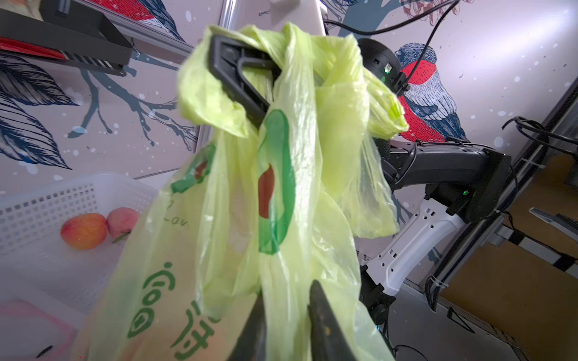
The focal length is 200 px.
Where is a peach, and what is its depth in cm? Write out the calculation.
Position in the image: (83, 231)
Edges: (83, 214), (83, 249)
Apparent span = 249 − 214 = 35 px
Actual span ≈ 6.4 cm
Depth = focal length × actual span ÷ apparent span = 200 × 6.4 ÷ 35 = 36.6 cm
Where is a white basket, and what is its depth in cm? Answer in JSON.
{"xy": [71, 273], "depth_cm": 36.8}
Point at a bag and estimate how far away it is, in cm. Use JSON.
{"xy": [287, 196], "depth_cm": 8.0}
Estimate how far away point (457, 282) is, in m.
0.69
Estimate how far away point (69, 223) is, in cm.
38.3
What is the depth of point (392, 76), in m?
0.21
